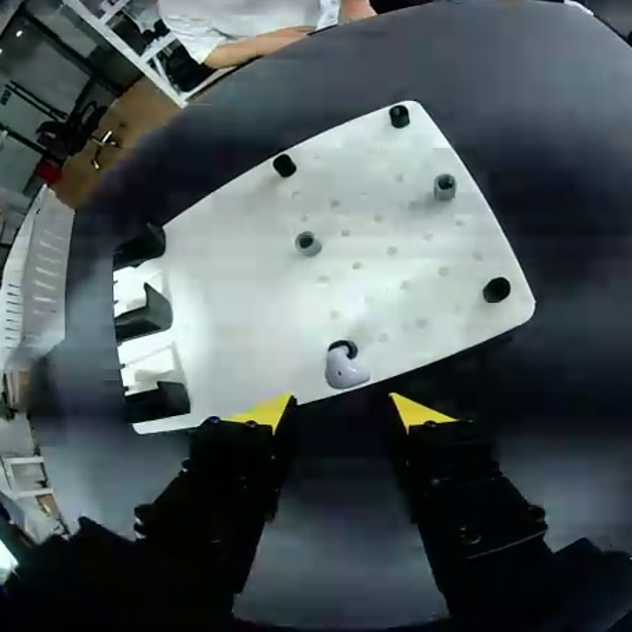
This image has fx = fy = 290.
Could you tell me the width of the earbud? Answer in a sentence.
A gripper closing on the earbud needs an opening of about 0.014 metres.

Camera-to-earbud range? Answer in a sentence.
The distance from the camera to the earbud is 0.116 metres.

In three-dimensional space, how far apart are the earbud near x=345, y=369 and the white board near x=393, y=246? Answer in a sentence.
The distance from the earbud to the white board is 0.069 metres.

